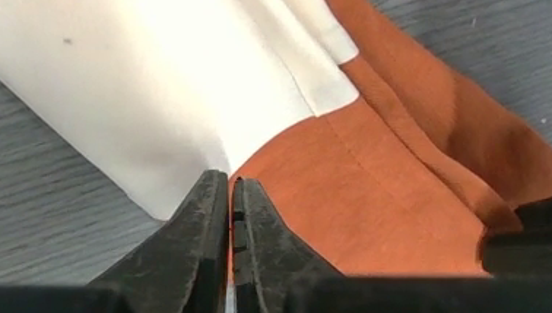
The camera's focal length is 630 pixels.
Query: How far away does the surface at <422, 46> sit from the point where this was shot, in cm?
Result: 19 cm
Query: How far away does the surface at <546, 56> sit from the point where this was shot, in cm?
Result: 23 cm
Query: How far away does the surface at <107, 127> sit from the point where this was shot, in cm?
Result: 15 cm
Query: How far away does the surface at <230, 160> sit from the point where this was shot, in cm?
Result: 17 cm
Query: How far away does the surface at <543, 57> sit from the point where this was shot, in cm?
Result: 23 cm
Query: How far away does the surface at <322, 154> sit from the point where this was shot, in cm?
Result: 18 cm
